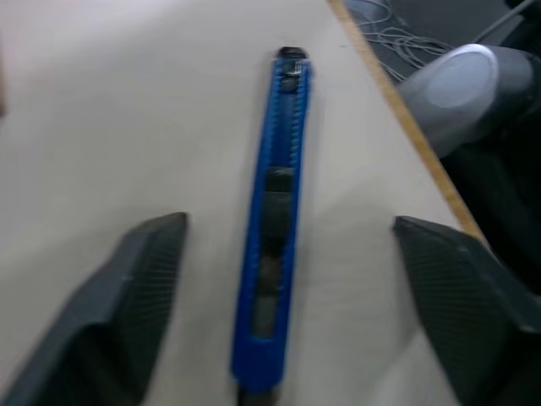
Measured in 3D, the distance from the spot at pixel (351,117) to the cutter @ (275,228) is 2.2 inches.
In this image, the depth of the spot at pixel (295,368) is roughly 3.3 inches.
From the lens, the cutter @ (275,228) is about 3.6 inches away.
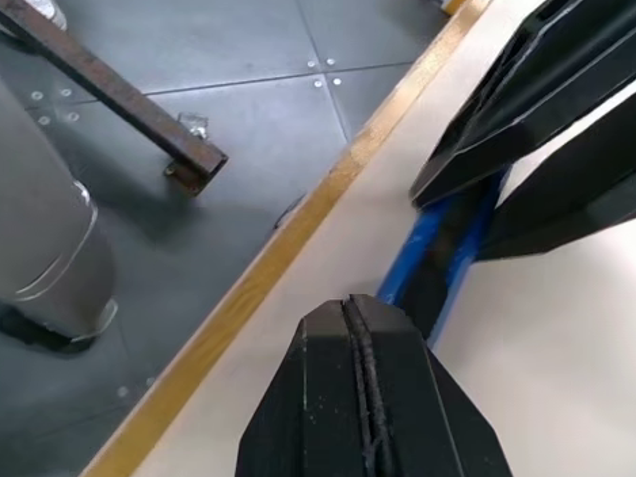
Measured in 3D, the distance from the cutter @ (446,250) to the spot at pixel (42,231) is 9.1 inches.
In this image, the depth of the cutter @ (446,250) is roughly 4.5 inches.
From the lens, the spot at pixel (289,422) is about 2.5 inches away.
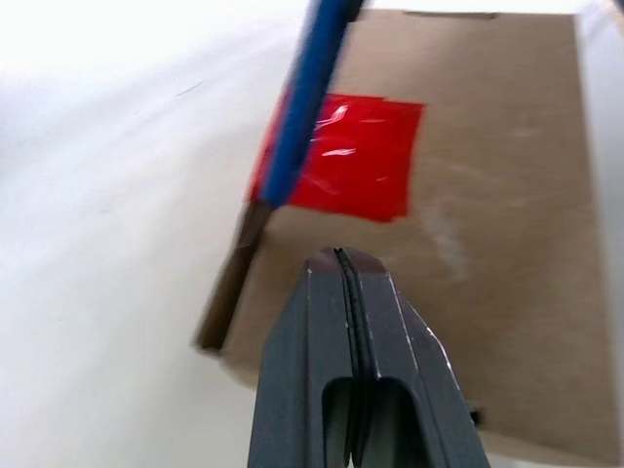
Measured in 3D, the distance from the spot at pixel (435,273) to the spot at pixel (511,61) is 3.4 inches.
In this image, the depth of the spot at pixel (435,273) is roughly 3.8 inches.
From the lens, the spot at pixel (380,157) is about 4.6 inches away.
